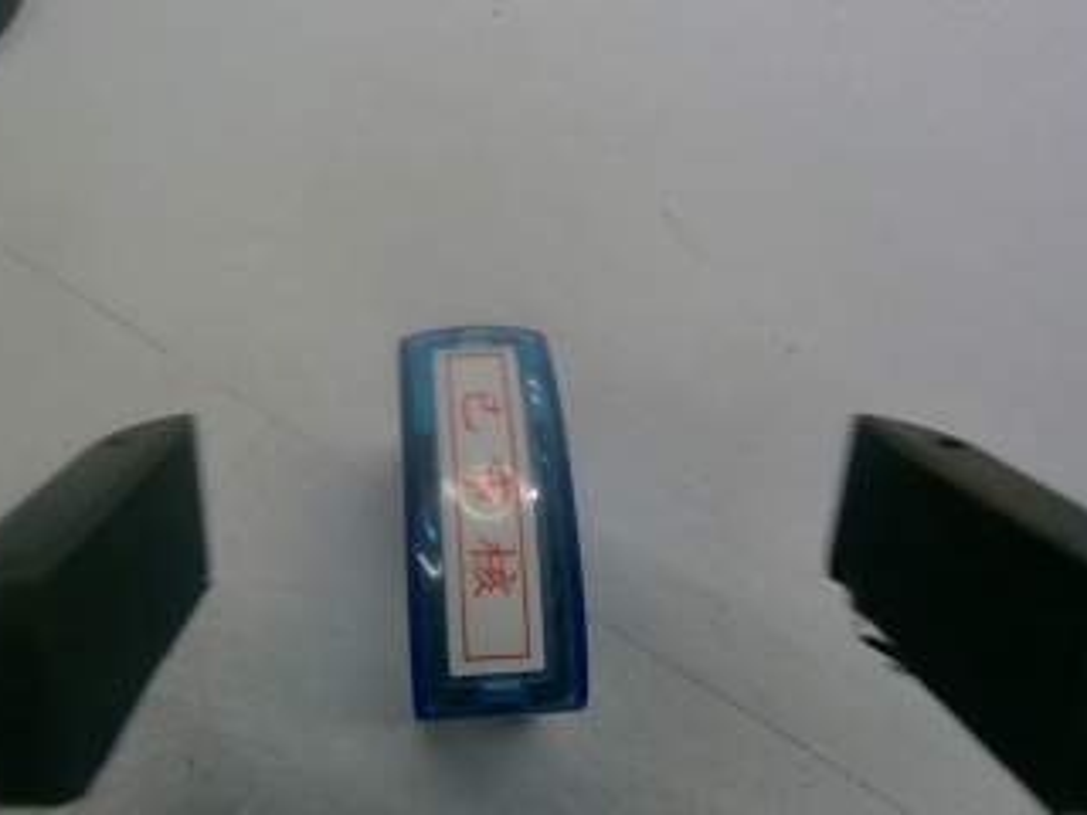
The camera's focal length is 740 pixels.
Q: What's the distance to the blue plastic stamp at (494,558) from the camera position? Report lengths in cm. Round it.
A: 8 centimetres
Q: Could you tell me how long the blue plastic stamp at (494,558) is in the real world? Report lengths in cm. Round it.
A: 5 centimetres
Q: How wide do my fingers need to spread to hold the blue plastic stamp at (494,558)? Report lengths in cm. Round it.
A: 2 centimetres
